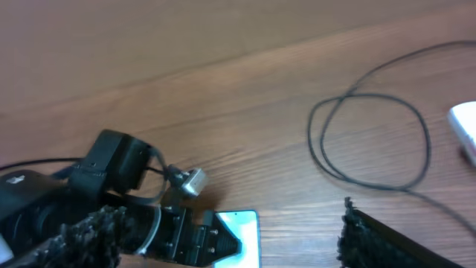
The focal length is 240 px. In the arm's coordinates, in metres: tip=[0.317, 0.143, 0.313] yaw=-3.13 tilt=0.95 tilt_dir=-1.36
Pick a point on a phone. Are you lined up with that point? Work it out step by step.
Phone: pixel (240, 220)
Spot straight below the gripper: (293, 252)
Offset right in the picture ≈ -0.081 m
Offset up in the picture ≈ 0.048 m
Picture right, in the arm's axes = (cos(yaw), sin(yaw)) = (cos(-3.13), sin(-3.13)) = (-1.000, -0.012)
Picture up, in the arm's axes = (-sin(yaw), cos(yaw)) = (0.012, -1.000)
Move = offset right × picture right + offset up × picture up = -0.081 × (-1.000, -0.012) + 0.048 × (0.012, -1.000) = (0.082, -0.047) m
Goal = tip + move = (0.317, 0.143) + (0.082, -0.047) = (0.399, 0.096) m
Distance to move = √(0.082² + (-0.047)²) = 0.095 m
Lined up (within 0.02 m)? 0.095 ≥ 0.02, so no
